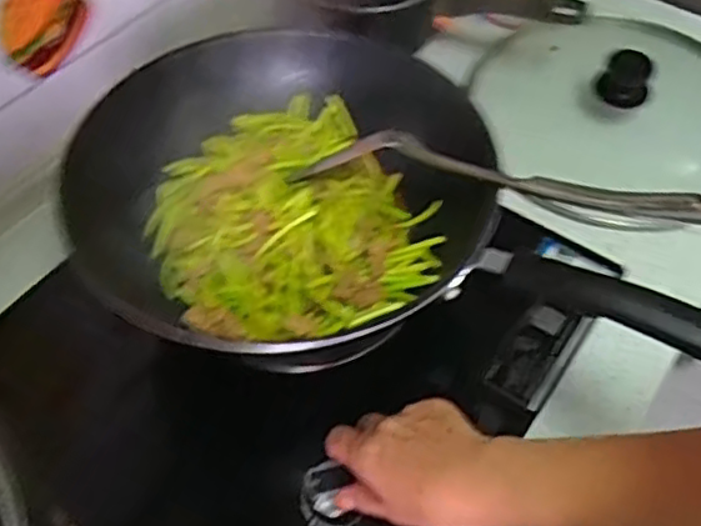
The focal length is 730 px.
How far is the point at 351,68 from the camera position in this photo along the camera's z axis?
657mm

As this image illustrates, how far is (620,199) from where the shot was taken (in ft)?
1.597

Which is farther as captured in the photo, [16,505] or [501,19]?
[501,19]

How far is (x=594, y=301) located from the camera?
46.6cm

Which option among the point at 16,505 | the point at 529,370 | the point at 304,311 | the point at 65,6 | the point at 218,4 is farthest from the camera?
the point at 218,4

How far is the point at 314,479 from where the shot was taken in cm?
54.7

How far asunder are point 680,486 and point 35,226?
0.606m

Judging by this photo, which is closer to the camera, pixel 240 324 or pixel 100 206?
pixel 240 324

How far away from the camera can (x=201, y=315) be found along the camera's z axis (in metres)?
0.551

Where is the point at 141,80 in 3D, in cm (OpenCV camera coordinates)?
(-18.6, -16.3, 65.8)

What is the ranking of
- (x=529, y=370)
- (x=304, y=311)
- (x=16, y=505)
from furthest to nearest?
(x=529, y=370) → (x=304, y=311) → (x=16, y=505)

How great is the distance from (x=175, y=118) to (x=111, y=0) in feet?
0.447

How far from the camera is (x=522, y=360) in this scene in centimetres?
62.3

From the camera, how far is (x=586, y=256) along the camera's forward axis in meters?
0.688

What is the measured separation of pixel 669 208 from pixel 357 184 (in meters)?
0.259

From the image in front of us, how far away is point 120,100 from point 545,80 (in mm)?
481

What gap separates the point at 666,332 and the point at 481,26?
0.535m

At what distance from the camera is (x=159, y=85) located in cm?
66.5

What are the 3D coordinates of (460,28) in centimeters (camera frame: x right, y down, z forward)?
(13.1, -28.0, 86.7)

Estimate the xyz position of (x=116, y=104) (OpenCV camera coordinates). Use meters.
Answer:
(-0.210, -0.143, 0.664)

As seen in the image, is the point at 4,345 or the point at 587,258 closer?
the point at 587,258

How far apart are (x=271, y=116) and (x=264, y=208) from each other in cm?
11.2

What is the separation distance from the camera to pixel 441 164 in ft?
1.848
